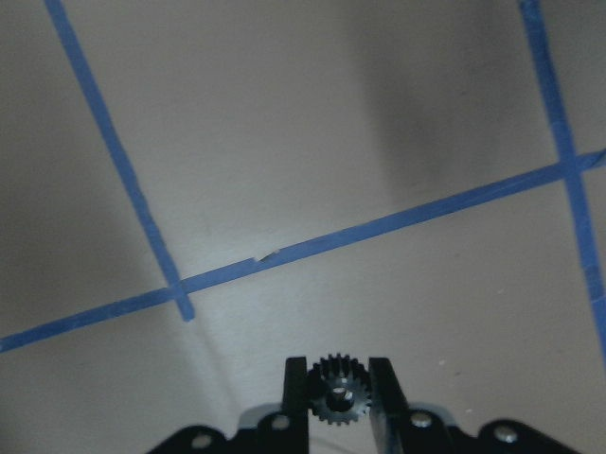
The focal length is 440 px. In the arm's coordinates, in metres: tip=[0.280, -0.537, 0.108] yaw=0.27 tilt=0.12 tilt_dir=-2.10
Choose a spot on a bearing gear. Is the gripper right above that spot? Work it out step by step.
Bearing gear: at (337, 380)
Spot straight below the gripper: (338, 388)
Gap right in the image ≈ 0.001 m
Gap up in the image ≈ 0.010 m
Image right, in the arm's axes = (cos(yaw), sin(yaw)) = (cos(0.27), sin(0.27)) = (0.964, 0.267)
Image up, in the arm's axes = (-sin(yaw), cos(yaw)) = (-0.267, 0.964)
Move = gap right × image right + gap up × image up = 0.001 × (0.964, 0.267) + 0.010 × (-0.267, 0.964) = (-0.002, 0.010) m
New position = tip + move = (0.280, -0.537) + (-0.002, 0.010) = (0.278, -0.527) m
Length of the move = √((-0.002)² + 0.010²) = 0.010 m
Lined up (within 0.02 m)? 0.010 < 0.02, so yes
